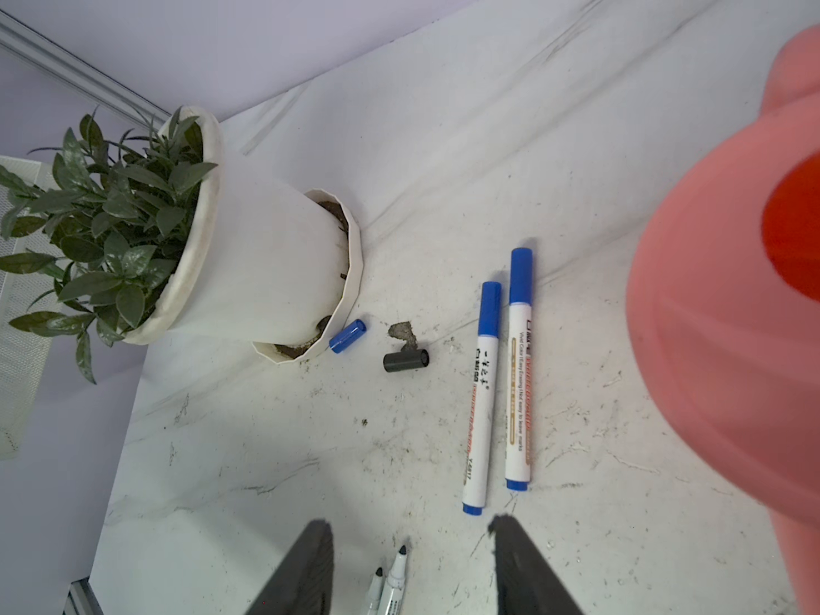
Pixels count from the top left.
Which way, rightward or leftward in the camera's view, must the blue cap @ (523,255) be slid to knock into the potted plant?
leftward

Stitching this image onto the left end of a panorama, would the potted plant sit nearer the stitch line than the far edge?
no

